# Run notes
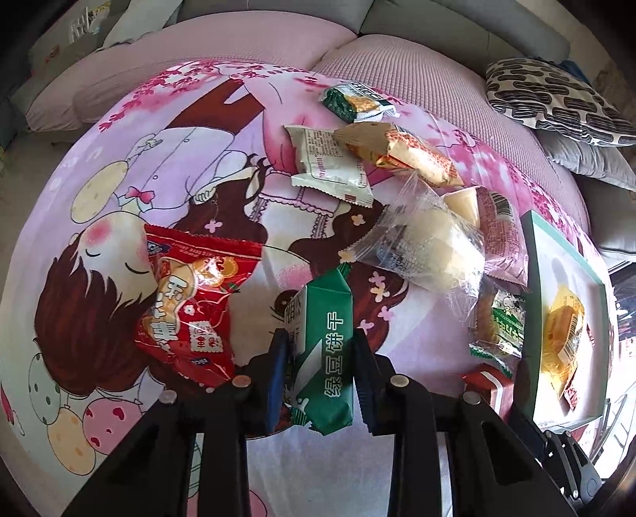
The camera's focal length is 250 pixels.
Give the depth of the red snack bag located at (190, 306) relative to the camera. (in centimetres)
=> 10.5 cm, roughly.
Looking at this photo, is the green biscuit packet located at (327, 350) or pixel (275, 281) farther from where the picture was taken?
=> pixel (275, 281)
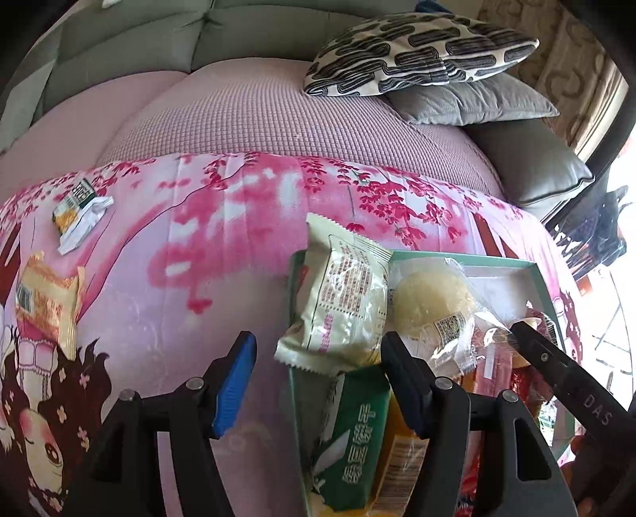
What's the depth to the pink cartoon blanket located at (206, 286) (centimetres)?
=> Close to 15.4 cm.
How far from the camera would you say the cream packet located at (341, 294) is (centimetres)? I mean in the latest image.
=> The camera is 12.7 cm from the cream packet located at (341, 294).
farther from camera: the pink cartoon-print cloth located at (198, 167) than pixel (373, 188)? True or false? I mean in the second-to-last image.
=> false
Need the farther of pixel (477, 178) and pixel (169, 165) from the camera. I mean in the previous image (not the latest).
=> Pixel (477, 178) is further.
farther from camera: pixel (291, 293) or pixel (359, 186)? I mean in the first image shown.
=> Pixel (359, 186) is further.
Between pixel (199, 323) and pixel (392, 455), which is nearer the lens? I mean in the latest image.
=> Should be pixel (392, 455).
